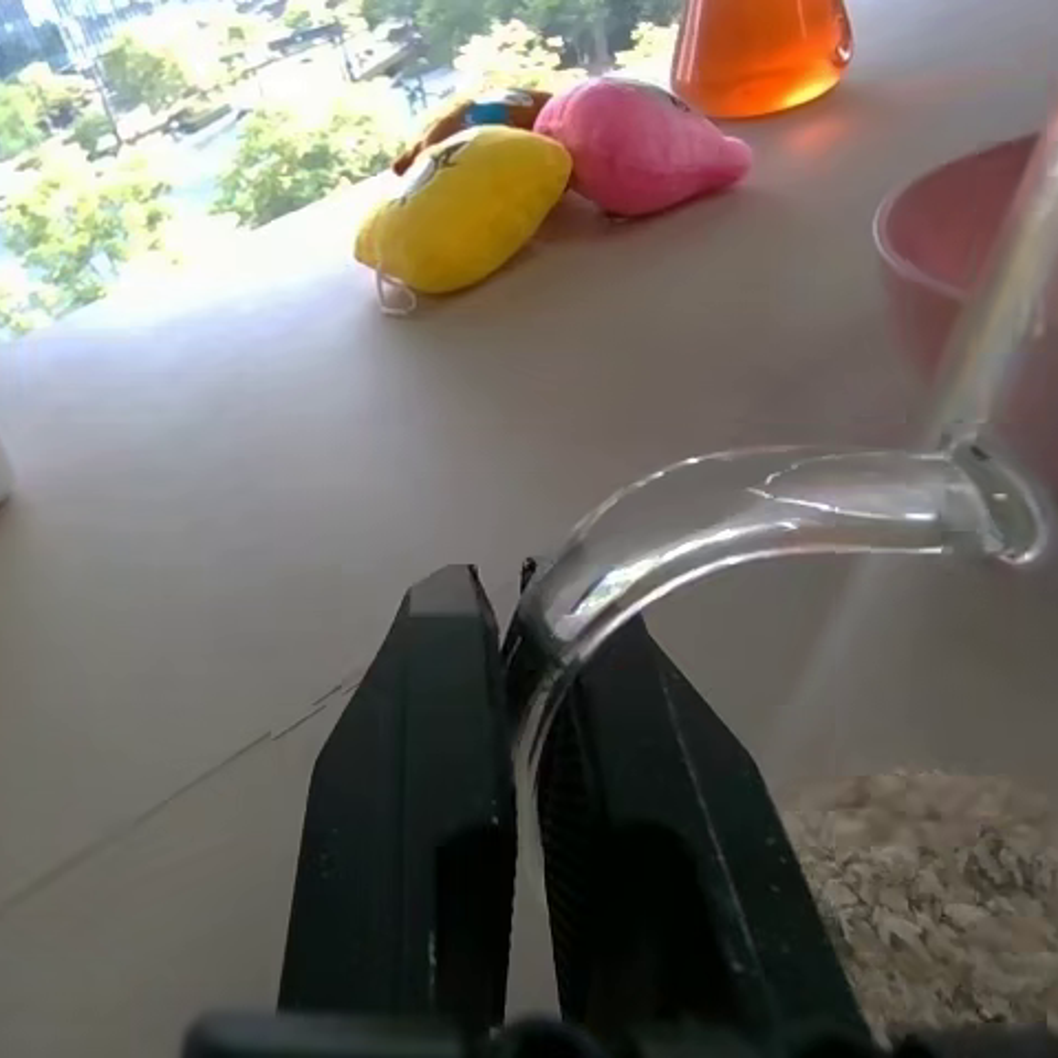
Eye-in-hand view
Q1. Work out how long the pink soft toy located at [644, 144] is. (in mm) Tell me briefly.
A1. Somewhere around 82 mm.

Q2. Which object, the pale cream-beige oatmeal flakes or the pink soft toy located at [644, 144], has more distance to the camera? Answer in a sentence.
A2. The more distant is the pink soft toy.

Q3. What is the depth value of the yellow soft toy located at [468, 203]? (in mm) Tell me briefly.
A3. 359 mm.

